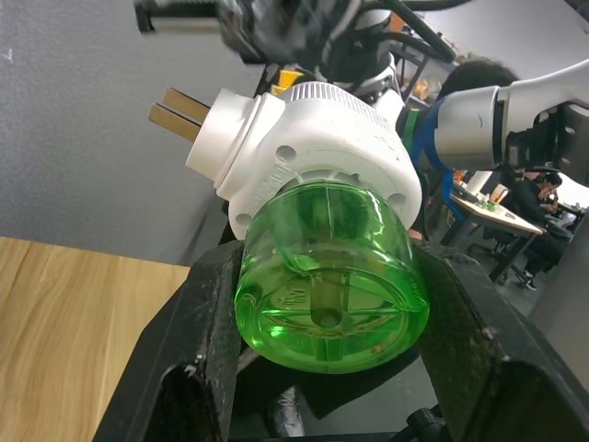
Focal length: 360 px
Estimate the true distance between the point at (x=159, y=270) and the bottle located at (x=326, y=277).
1. 0.239 m
2. 0.455 m
Answer: 2.
When you look at this photo, can you tell me which of the two, the bottle located at (x=326, y=277) or the heater located at (x=313, y=147), is positioned farther away from the camera that took it?
1. the bottle
2. the heater
Answer: 2.
Is the point at (x=444, y=318) nearer the camera than the point at (x=363, y=170), or is it the reverse?
1. the point at (x=444, y=318)
2. the point at (x=363, y=170)
Answer: 1.
